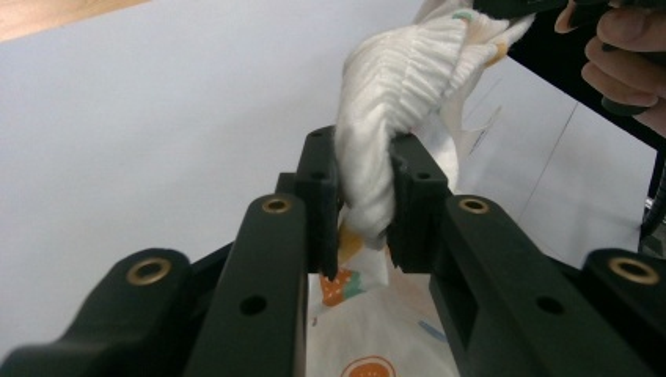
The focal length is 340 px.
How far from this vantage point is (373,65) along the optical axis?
0.104m

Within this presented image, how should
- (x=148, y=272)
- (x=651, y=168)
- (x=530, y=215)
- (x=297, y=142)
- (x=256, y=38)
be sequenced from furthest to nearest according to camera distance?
1. (x=651, y=168)
2. (x=256, y=38)
3. (x=530, y=215)
4. (x=297, y=142)
5. (x=148, y=272)

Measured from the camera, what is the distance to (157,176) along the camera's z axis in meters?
0.230

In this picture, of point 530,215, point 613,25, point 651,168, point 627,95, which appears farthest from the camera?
point 651,168

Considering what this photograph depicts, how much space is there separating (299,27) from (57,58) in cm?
21.6

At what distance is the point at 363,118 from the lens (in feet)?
0.329

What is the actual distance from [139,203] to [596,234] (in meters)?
0.381

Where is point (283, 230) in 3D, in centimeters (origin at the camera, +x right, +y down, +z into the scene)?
(-1.0, 0.9, 6.8)

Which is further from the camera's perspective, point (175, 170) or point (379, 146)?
point (175, 170)

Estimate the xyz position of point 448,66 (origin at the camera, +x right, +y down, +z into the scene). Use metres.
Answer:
(0.036, -0.037, 0.105)

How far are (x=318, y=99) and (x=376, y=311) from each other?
0.621 ft

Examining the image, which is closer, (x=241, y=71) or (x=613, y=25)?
(x=613, y=25)

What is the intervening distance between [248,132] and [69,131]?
0.120m

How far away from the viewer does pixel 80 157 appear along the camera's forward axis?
223 millimetres

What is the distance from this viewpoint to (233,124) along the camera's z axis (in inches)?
10.63

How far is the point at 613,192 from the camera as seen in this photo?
1.142 ft

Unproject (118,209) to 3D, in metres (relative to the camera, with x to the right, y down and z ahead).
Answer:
(-0.133, 0.014, 0.211)

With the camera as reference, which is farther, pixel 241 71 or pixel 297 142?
pixel 241 71

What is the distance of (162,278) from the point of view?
0.058 meters

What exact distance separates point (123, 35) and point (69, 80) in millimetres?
66

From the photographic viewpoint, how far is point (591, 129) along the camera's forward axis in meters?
0.397

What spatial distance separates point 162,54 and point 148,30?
33mm

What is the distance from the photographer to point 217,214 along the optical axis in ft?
0.744
